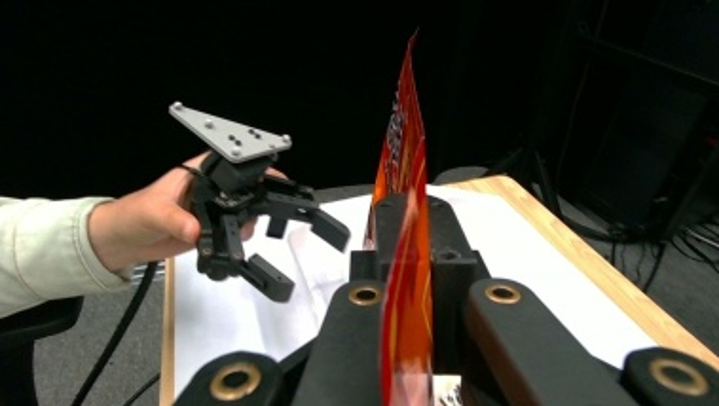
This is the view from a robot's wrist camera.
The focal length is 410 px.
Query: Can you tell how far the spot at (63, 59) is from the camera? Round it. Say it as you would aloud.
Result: one hundred six centimetres
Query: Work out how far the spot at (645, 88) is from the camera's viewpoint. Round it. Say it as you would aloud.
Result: one hundred thirty-nine centimetres
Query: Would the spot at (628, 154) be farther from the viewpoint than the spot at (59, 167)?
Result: yes
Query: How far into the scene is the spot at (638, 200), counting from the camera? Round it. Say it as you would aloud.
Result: one hundred fifty-five centimetres
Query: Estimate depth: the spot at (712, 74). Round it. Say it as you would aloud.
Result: one hundred twenty-four centimetres
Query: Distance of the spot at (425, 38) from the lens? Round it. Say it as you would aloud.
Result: one hundred thirty-seven centimetres
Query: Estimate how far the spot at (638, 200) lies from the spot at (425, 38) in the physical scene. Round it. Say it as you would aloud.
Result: one hundred three centimetres
